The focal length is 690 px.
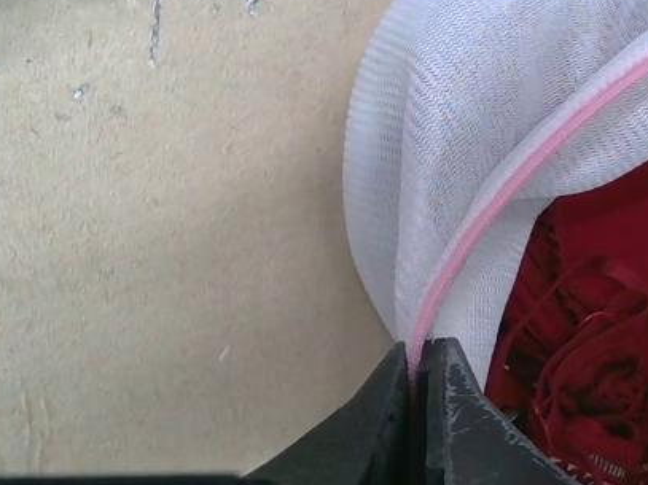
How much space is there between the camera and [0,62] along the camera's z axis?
0.185 meters

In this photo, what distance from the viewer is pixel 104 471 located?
185mm

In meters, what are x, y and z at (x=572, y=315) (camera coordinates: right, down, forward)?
(0.066, 0.020, 0.174)

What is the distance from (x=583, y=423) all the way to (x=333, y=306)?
79mm

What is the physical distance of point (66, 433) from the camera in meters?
0.184

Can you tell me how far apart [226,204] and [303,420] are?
65mm

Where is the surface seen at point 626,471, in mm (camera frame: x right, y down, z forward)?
(76, 59, 163)

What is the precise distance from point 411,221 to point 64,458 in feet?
0.341

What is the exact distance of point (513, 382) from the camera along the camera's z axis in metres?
0.167

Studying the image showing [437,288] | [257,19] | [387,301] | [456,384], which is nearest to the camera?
[456,384]

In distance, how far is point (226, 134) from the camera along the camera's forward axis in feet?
0.653

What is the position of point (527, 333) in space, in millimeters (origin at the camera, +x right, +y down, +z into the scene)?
(53, 24, 171)

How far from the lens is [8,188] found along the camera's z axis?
0.602ft

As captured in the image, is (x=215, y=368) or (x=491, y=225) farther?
(x=215, y=368)

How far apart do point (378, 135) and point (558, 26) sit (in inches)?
2.07

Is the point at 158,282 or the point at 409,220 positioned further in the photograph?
the point at 158,282

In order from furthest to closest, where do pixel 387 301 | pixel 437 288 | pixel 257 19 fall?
1. pixel 257 19
2. pixel 387 301
3. pixel 437 288

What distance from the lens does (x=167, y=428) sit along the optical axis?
0.190 m

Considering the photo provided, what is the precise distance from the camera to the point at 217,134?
0.650 feet

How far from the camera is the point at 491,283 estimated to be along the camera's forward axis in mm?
158

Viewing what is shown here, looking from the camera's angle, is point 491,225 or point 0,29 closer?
point 491,225

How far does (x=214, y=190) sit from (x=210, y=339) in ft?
0.133

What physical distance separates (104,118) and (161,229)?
0.104ft
